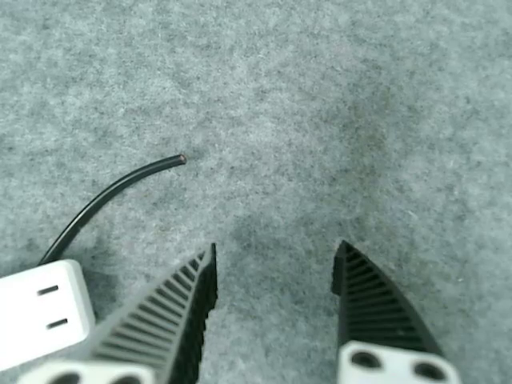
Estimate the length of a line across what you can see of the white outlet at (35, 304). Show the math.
True size ≈ 2.7 cm
Opposite edges: (25, 270), (50, 353)
Size in pixels = sqrt((50 - 25)^2 + (353 - 270)^2) = 87 px
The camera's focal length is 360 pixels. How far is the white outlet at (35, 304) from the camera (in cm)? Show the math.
Depth = focal length * true size / size in pixels = 360 * 2.7 / 87 = 11.2 cm
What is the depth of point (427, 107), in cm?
15.1
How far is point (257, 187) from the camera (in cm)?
14.3
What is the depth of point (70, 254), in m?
0.137
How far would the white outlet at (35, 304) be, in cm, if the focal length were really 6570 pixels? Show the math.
Depth = focal length * true size / size in pixels = 6570 * 2.7 / 87 = 203.9 cm
